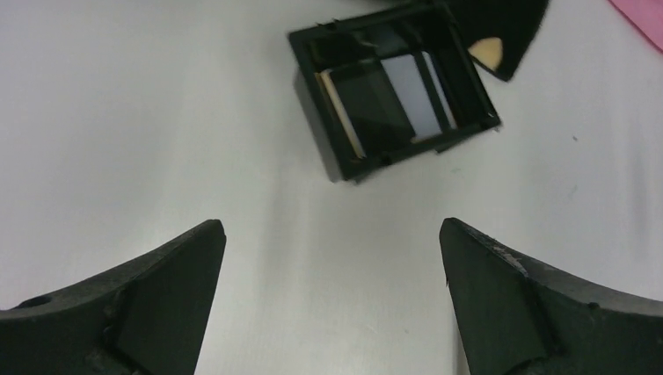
Checking: how far is the surface at <397, 69> from the surface at <109, 223>? Round it. Don't use digits.

twenty-nine centimetres

For this image, determine the depth of the surface at <381, 12>. Round it. Don't use digits.

thirty-one centimetres

What's the z-distance of the surface at <397, 69> from the camera? Round it. Don't use digits.

thirty-seven centimetres

